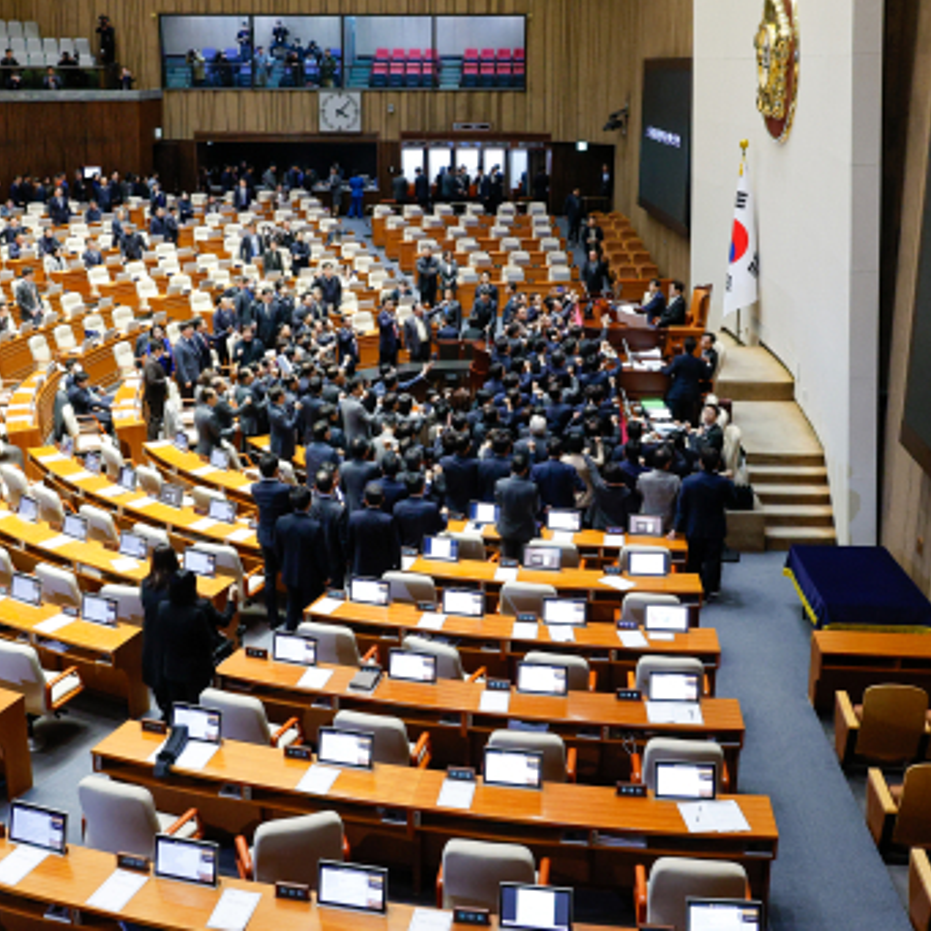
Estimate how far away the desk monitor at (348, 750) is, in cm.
652.0
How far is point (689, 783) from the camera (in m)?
6.152
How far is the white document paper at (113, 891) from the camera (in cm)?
550.4
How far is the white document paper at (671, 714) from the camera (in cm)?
705.5
